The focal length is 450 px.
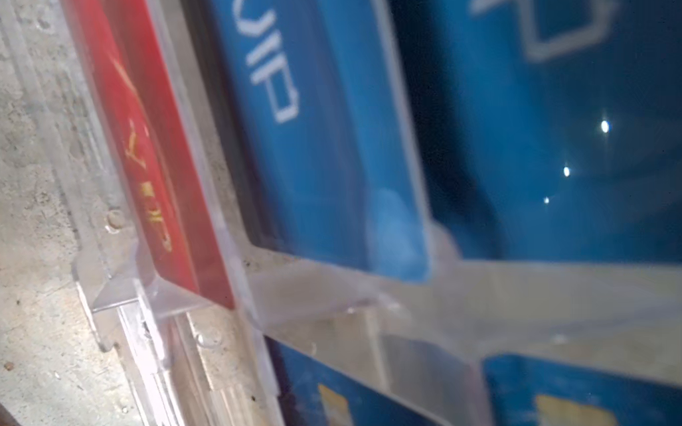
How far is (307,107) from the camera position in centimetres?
6.6

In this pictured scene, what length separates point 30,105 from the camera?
126mm

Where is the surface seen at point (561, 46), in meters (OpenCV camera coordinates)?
(0.020, -0.015, 0.054)

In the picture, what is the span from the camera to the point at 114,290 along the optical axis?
0.456 feet

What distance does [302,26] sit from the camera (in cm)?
6.2

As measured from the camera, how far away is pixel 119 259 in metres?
0.138

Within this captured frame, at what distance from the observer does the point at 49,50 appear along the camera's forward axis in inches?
4.93

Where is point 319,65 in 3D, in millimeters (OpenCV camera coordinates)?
(-4, -18, 62)

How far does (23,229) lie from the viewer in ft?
0.428

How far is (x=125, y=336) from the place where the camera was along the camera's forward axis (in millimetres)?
142

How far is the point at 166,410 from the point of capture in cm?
14.9
